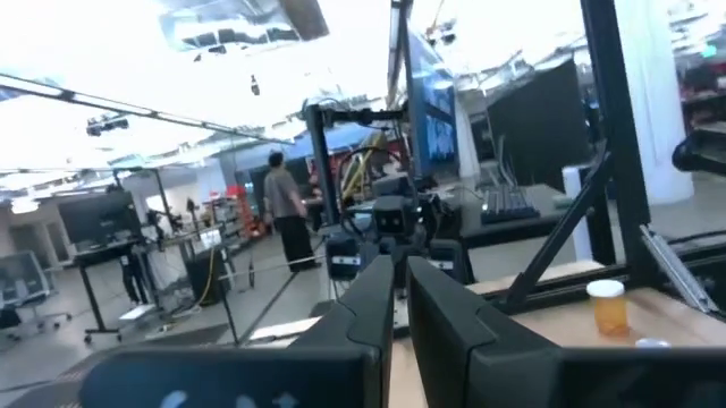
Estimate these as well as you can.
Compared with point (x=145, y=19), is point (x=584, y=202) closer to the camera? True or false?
True
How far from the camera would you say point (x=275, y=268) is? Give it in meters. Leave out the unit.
4.53
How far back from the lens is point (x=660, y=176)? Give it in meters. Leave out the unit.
3.37
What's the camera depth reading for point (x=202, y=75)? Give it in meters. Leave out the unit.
3.85
